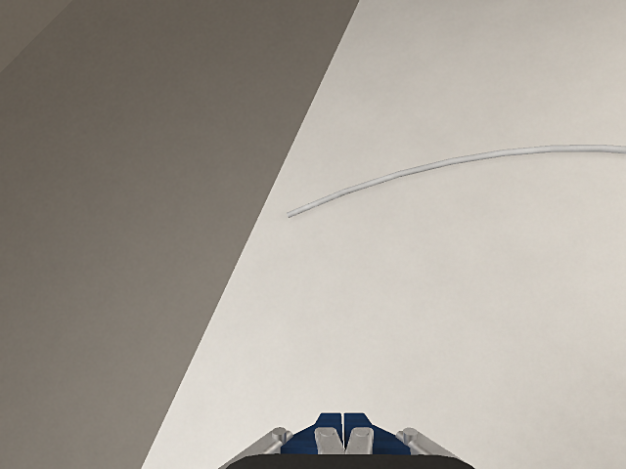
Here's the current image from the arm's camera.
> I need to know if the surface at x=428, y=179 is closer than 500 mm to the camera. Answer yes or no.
Yes
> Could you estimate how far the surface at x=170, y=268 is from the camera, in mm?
1631 mm
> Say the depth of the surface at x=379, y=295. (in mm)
365 mm
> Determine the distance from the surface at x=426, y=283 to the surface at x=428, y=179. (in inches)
4.7 in
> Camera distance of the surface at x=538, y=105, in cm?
41.9 cm
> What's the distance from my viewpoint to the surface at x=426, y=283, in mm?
355 mm
